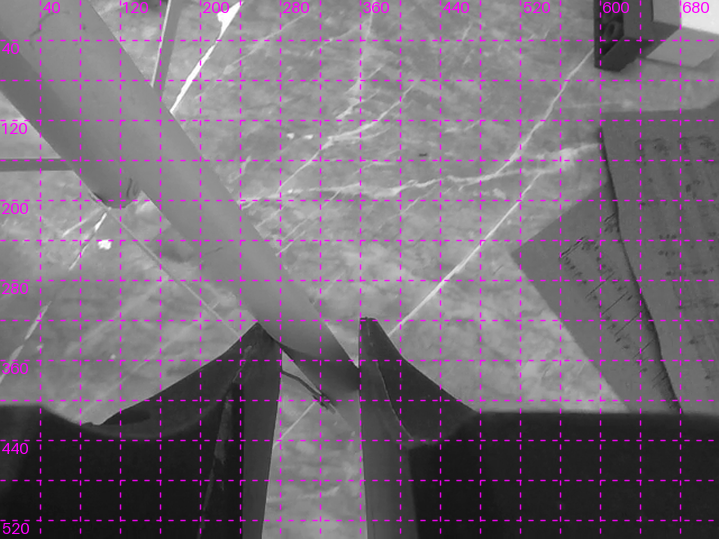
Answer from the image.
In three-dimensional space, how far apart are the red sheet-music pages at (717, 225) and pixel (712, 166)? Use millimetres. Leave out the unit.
42
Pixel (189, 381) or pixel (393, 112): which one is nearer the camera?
pixel (189, 381)
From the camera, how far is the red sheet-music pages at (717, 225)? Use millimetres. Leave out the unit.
325
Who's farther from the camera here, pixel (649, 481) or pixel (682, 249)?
pixel (682, 249)
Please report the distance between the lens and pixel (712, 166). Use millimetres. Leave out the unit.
335
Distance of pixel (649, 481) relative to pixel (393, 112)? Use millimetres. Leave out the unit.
296
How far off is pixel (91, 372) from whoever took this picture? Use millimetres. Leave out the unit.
240
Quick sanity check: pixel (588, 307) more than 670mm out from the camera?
no
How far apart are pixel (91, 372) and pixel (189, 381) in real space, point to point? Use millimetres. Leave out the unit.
183
